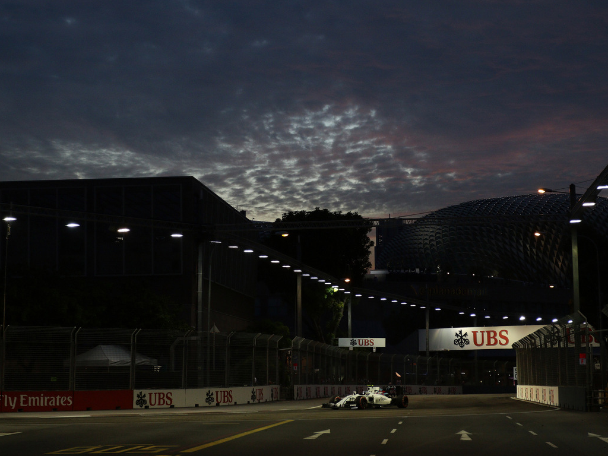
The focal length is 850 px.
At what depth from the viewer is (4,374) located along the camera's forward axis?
3316cm

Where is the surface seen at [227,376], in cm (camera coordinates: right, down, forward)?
(-362, 705, 4025)

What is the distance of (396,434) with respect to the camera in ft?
67.7

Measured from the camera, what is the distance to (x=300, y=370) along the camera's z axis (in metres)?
50.3

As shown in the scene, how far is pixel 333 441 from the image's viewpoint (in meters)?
18.7

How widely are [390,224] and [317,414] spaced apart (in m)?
17.1

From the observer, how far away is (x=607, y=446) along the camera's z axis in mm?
17184

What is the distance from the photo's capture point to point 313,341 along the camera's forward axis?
52669 mm

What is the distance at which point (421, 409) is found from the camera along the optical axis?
36717mm

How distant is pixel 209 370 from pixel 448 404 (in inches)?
503

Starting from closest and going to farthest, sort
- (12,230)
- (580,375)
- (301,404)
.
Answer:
1. (580,375)
2. (301,404)
3. (12,230)

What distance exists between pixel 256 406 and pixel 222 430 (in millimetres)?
17729

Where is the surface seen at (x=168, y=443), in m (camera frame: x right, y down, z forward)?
(-2.94, 4.67, 18.40)

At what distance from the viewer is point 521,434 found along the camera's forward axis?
20.8 metres

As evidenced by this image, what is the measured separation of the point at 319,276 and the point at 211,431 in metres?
43.2

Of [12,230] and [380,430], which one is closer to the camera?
[380,430]

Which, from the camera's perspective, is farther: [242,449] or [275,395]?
[275,395]

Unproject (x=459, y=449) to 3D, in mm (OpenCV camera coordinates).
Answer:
(3020, 4298, 16488)

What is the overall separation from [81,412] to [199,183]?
29.4m

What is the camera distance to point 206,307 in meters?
62.2

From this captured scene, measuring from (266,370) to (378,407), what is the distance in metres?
8.57

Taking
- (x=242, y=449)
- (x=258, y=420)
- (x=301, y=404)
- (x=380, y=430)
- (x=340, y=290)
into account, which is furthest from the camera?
(x=340, y=290)

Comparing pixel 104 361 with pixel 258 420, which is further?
pixel 104 361
